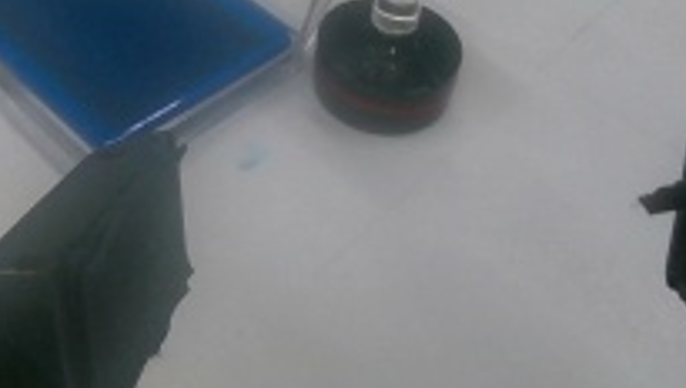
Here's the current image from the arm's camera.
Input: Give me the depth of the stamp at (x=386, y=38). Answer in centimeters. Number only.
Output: 25.5
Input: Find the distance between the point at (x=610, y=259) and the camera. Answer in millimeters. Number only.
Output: 239
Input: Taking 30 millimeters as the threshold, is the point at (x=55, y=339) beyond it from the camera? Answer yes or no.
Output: Yes
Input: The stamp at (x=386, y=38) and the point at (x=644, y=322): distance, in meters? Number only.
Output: 0.127
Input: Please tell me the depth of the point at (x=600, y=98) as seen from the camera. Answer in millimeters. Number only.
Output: 287
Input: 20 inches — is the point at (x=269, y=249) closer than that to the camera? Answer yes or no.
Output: Yes
